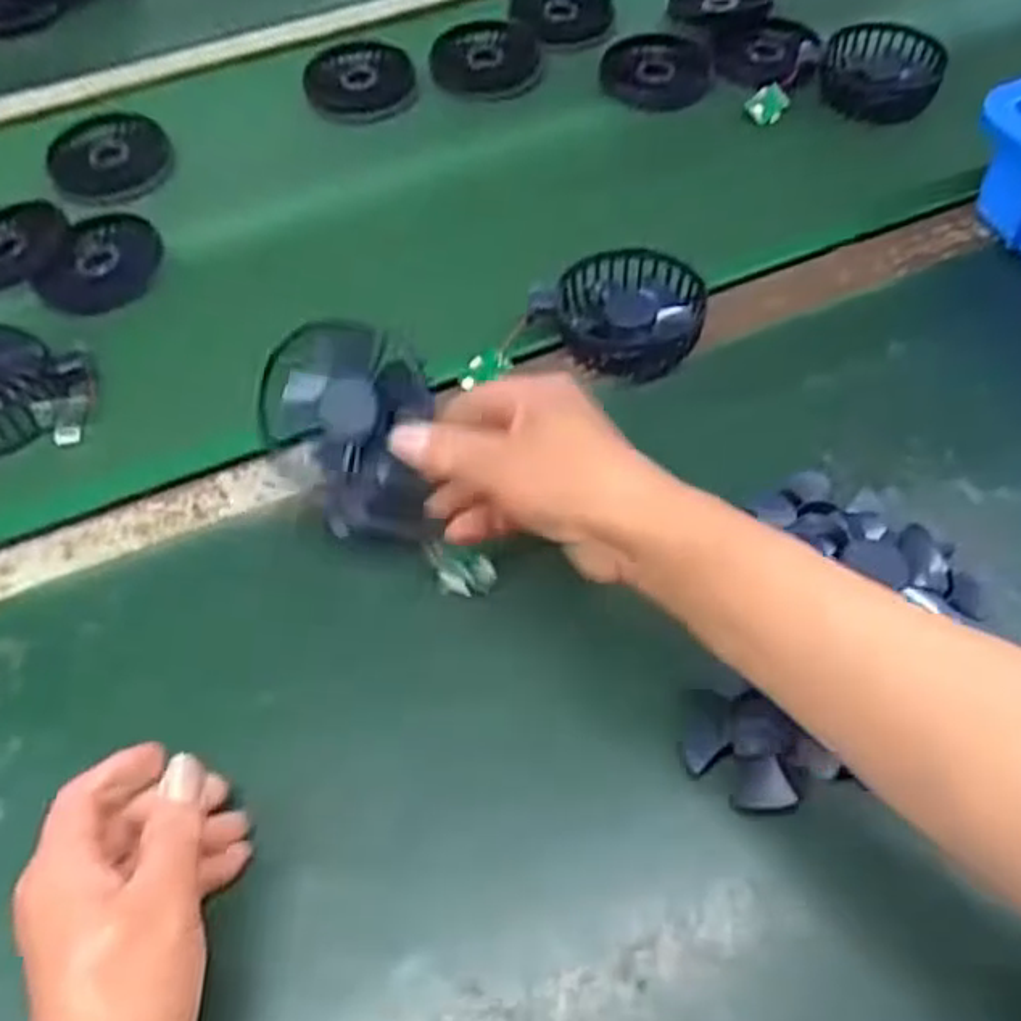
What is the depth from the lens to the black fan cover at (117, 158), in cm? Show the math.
Edge pixels: (45, 158), (172, 158)
Real size parallel to the image plane ≈ 9.4 cm
Apparent size = 172 − 45 = 127 px
Focal length ≈ 970 px
Depth = focal length × real size / apparent size = 970 × 9.4 / 127 = 71.8 cm
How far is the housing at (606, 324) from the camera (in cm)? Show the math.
Edge pixels: (528, 315), (706, 315)
Real size parallel to the image plane ≈ 10.8 cm
Apparent size = 706 − 528 = 178 px
Depth = focal length × real size / apparent size = 970 × 10.8 / 178 = 58.9 cm
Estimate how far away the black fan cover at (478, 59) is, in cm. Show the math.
Edge pixels: (429, 58), (542, 58)
Real size parallel to the image plane ≈ 9.0 cm
Apparent size = 542 − 429 = 113 px
Depth = focal length × real size / apparent size = 970 × 9.0 / 113 = 77.3 cm
